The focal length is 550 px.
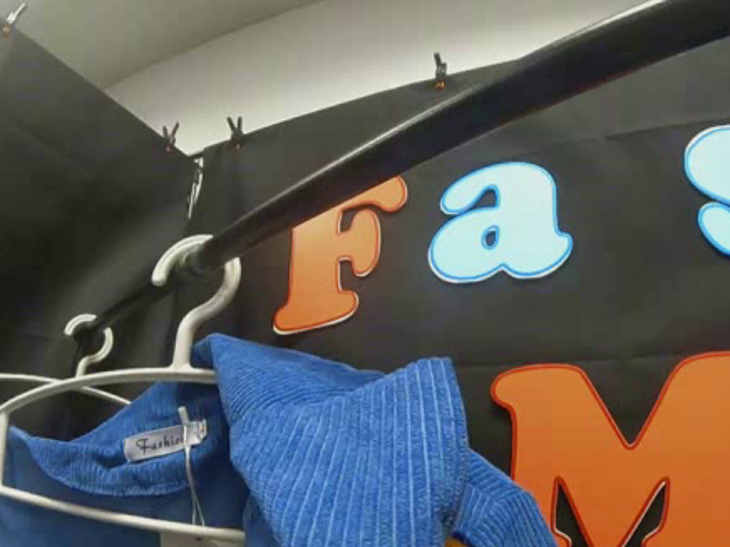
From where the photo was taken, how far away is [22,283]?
2.691 feet

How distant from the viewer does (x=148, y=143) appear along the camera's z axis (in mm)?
1093

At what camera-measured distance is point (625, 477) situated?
50.8cm

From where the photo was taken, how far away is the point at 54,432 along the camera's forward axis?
711mm

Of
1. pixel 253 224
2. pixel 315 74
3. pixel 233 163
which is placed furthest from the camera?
pixel 315 74

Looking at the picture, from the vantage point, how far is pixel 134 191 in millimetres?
1038

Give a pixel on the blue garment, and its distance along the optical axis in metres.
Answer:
(332, 480), 0.120 metres

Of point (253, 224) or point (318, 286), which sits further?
point (318, 286)

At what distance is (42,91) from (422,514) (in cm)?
114.7

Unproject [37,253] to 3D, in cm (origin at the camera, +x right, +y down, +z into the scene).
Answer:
(-60.2, -4.7, 85.3)

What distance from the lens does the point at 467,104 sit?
6.15 inches

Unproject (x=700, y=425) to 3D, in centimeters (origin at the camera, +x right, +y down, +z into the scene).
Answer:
(37.3, 18.8, 48.7)

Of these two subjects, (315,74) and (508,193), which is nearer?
(508,193)

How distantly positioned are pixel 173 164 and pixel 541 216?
32.11 inches

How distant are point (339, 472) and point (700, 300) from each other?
584mm

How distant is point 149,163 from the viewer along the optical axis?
1085 mm

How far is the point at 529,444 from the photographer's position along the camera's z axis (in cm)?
57.7

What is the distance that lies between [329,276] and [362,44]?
4.277ft

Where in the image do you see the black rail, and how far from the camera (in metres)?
[568,71], 0.134 metres
